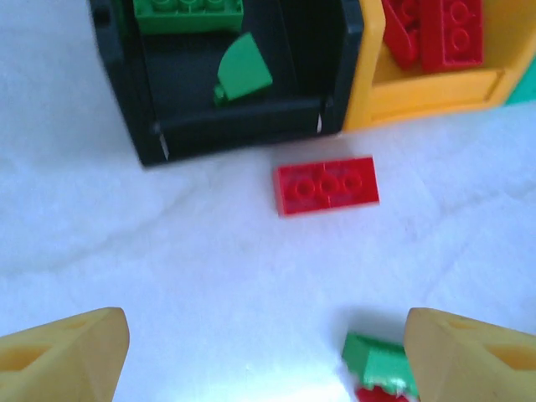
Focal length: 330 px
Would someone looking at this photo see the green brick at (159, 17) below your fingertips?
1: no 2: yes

1

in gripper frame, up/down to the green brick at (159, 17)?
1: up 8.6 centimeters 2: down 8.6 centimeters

1

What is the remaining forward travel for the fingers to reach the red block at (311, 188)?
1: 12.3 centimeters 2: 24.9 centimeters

1

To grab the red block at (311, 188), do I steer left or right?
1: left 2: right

2

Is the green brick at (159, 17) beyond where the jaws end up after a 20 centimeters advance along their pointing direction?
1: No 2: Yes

1

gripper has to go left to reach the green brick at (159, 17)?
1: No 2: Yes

2

